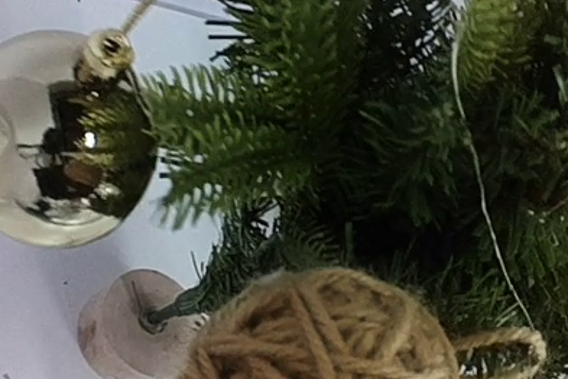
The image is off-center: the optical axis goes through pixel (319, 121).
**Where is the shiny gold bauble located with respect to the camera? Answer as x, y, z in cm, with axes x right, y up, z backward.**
(-6.1, -0.7, -10.0)

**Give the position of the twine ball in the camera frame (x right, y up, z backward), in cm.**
(0.1, -3.2, -5.7)

